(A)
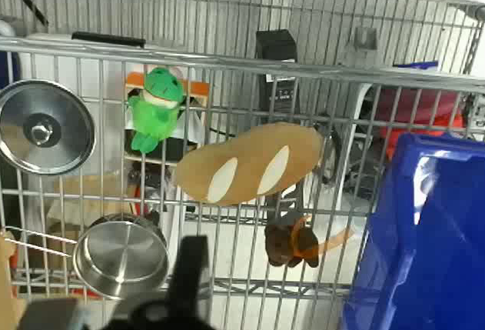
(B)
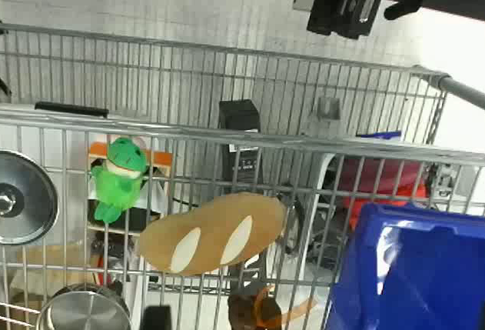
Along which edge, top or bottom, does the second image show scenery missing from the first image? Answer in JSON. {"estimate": "top"}
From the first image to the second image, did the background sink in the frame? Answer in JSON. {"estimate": "yes"}
